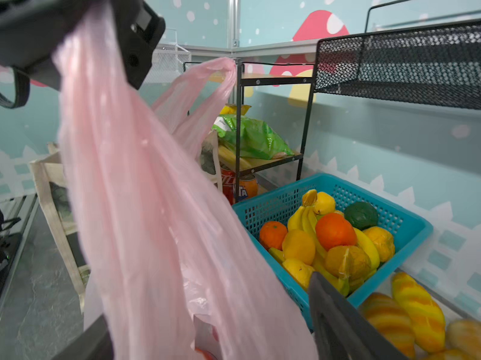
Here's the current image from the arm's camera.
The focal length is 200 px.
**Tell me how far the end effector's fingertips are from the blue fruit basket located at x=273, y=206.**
423 mm

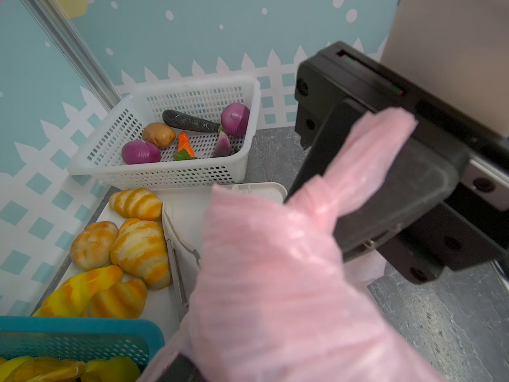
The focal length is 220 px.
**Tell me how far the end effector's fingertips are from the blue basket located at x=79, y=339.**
274 mm

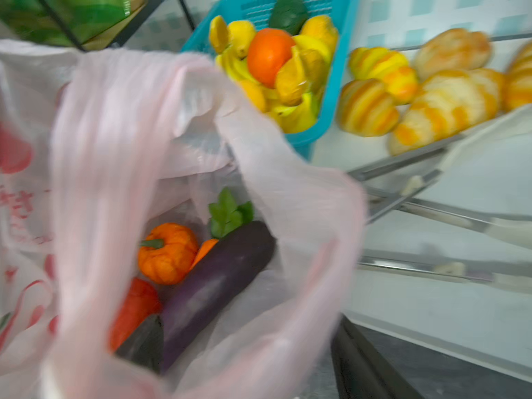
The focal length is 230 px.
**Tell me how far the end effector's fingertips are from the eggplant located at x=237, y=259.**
125 mm

